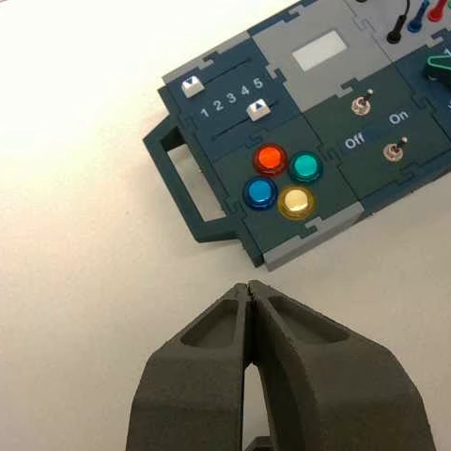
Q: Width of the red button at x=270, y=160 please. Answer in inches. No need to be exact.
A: The red button at x=270, y=160 is roughly 1 in across.
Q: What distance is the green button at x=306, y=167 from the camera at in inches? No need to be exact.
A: The camera depth at the green button at x=306, y=167 is 14 in.
